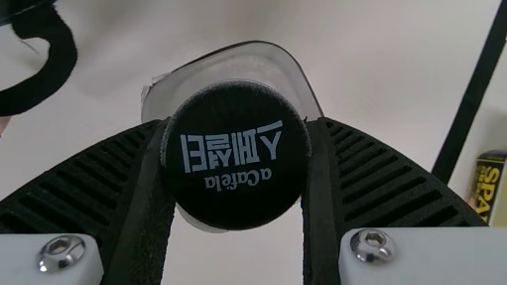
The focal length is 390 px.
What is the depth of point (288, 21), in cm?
38.2
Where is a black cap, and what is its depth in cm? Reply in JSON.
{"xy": [235, 143], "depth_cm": 9.6}
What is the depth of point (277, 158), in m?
0.10
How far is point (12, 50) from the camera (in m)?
0.37
